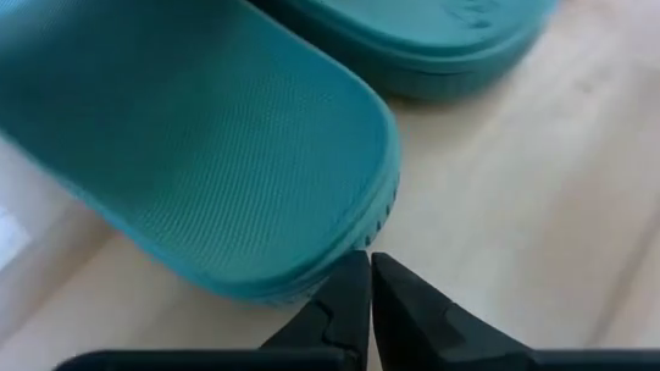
Q1. Need to know the nearer one: the point at (332, 49) or the point at (208, 177). Format: JSON
A1. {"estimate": "point at (208, 177)"}

Q2. Need to know the nearer one: the point at (150, 180) or the point at (432, 99). Format: JSON
A2. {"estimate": "point at (150, 180)"}

Q3. Need to know the nearer one: the point at (508, 81) or the point at (414, 219). Format: JSON
A3. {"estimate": "point at (414, 219)"}

Q4. If I'm looking through this camera, how far away is the point at (99, 32)? (in inches) Round it. Format: JSON
A4. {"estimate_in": 5}

Q5. Based on this photo, what's the distance between the point at (414, 219) and the point at (508, 81)? (in inches) Round it. Format: JSON
A5. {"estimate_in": 3}

